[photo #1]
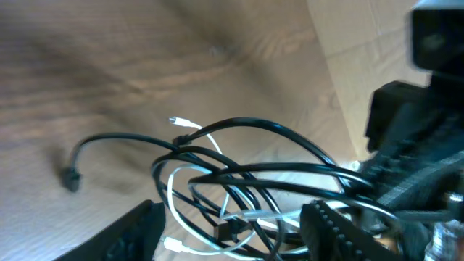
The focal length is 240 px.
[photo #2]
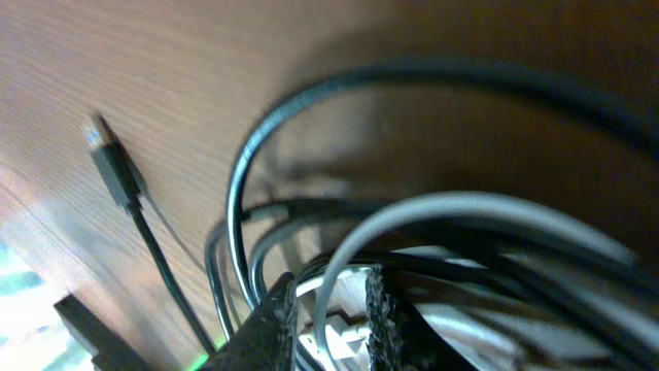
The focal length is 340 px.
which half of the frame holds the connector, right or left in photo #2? left
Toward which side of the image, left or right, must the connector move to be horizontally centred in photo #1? right
